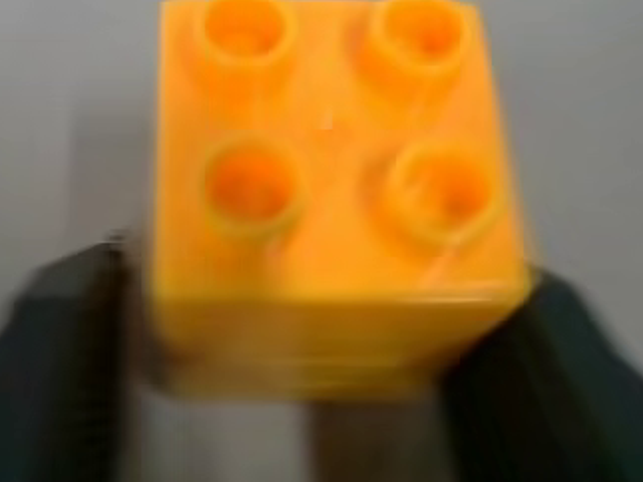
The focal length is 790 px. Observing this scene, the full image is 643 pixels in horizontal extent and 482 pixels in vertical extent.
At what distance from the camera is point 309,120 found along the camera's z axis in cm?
7.8

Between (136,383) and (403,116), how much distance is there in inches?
1.88

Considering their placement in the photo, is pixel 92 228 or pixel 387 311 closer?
pixel 387 311

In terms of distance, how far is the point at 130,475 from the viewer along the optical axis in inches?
3.70

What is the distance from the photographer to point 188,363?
0.087 meters

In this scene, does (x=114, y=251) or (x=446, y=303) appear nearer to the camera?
(x=446, y=303)

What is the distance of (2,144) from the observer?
0.110m

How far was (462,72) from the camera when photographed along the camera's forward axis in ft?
0.272

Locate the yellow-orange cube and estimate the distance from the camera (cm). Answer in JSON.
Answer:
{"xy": [329, 186], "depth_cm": 7.6}

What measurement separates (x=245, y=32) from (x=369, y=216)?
0.076ft

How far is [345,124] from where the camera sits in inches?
3.10

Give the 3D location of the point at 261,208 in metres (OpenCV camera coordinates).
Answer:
(-0.006, -0.003, 0.075)

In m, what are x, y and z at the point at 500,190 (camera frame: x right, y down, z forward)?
(0.016, -0.005, 0.076)

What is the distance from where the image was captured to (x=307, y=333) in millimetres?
79

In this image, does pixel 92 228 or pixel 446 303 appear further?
pixel 92 228

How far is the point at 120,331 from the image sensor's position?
0.099m

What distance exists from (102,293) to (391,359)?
0.033 metres
